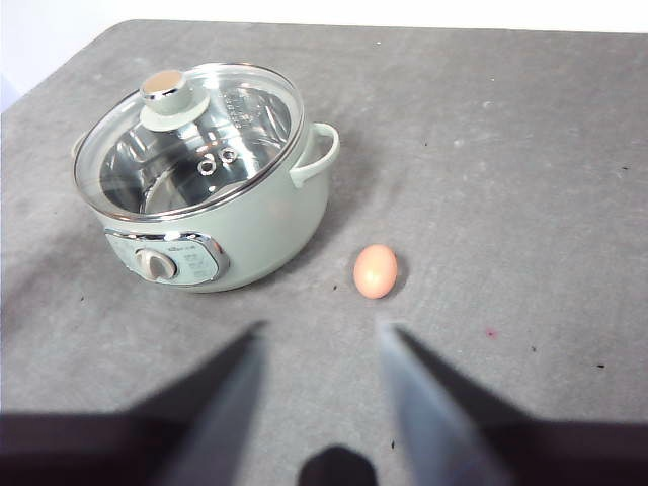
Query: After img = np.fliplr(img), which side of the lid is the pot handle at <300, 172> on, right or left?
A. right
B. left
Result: B.
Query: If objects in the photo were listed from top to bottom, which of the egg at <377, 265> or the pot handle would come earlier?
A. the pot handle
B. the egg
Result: A.
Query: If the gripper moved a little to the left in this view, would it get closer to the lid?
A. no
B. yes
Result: B.
